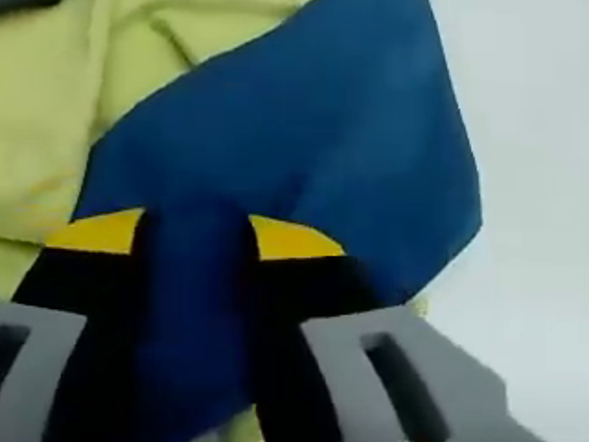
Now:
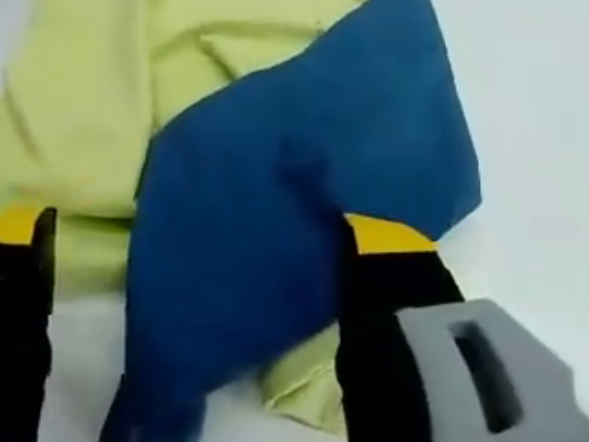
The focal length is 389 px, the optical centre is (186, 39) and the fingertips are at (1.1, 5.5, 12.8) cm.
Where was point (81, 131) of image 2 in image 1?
[20, 133]
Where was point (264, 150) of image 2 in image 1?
[227, 151]
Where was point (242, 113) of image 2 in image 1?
[200, 106]
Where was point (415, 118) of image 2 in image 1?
[402, 110]
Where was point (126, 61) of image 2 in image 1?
[75, 45]
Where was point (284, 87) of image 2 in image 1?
[250, 74]
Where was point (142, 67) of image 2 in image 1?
[93, 51]
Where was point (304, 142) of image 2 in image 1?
[274, 141]
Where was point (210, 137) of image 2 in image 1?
[164, 137]
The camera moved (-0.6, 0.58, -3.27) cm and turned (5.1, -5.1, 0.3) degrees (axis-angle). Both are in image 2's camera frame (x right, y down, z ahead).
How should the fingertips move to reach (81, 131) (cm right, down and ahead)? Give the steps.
Match in image 1: (20, 133)
Lens distortion: too large to triangulate
Depth ≈ 18.6 cm
Right of the camera ≈ -5.2 cm
Down from the camera ≈ 4.6 cm
Offset = (right, down, depth) - fingertips = (-5.2, 4.6, 18.6) - (1.1, 5.5, 12.8) = (-6.3, -0.9, 5.8) cm
Between the fingers? no
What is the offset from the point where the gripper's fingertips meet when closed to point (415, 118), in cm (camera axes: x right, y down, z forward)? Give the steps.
Match in image 1: (402, 110)
Lens distortion: too large to triangulate
Depth ≈ 16.1 cm
Right of the camera ≈ 11.0 cm
Down from the camera ≈ 3.8 cm
Offset = (right, down, depth) - fingertips = (11.0, 3.8, 16.1) - (1.1, 5.5, 12.8) = (9.9, -1.7, 3.3) cm
Between the fingers? no
